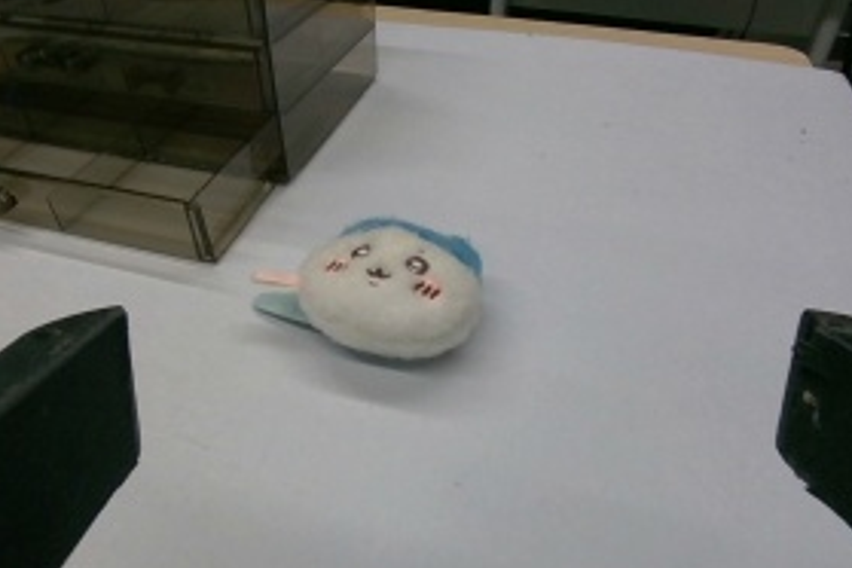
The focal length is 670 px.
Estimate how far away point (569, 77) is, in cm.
40.9
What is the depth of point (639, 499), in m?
0.193
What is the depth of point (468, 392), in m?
0.225
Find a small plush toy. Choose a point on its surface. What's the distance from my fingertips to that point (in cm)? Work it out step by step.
Where the fingertips would meet: pixel (448, 324), depth ≈ 11.2 cm
Small plush toy: pixel (386, 285), depth ≈ 21.5 cm
Ahead = object depth - fingertip depth = 21.5 - 11.2 = 10.3 cm
Right of the fingertips ≈ -1.2 cm
Down from the fingertips ≈ -0.7 cm
Total distance = sqrt(ahead^2 + right^2 + down^2) = sqrt(10.3^2 + (-1.2)^2 + (-0.7)^2) = 10.4 cm
